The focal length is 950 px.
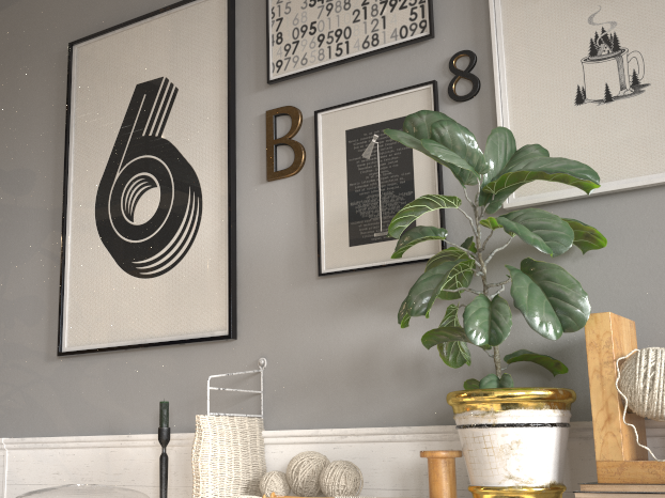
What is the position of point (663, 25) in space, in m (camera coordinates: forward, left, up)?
(2.45, -0.83, 0.56)

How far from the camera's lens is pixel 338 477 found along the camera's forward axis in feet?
8.34

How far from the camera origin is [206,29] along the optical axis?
328cm

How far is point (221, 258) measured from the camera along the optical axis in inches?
121

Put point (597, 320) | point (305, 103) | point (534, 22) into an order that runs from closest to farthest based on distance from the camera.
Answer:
point (597, 320) < point (534, 22) < point (305, 103)

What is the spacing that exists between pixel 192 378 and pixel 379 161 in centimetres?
95

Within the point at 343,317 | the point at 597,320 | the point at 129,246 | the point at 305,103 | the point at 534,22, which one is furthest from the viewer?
the point at 129,246

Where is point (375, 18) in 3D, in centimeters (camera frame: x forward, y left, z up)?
(291, -13, 71)

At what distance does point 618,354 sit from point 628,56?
80cm

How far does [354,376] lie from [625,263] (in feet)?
2.70

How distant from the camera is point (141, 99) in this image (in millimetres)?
3401

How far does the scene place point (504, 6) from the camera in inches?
106

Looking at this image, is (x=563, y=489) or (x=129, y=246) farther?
(x=129, y=246)

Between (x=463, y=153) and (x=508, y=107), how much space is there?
512 millimetres

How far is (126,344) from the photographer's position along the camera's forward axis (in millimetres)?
3236

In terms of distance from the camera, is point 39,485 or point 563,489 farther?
point 39,485

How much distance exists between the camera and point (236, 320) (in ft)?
9.92

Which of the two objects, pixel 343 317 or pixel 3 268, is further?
pixel 3 268

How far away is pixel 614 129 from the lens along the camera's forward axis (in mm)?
2465

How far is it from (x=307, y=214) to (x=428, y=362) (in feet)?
2.04

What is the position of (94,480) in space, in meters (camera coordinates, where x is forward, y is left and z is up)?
(3.24, 0.83, -0.80)

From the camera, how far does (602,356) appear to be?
7.04 ft

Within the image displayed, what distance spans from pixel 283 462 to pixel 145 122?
52.2 inches
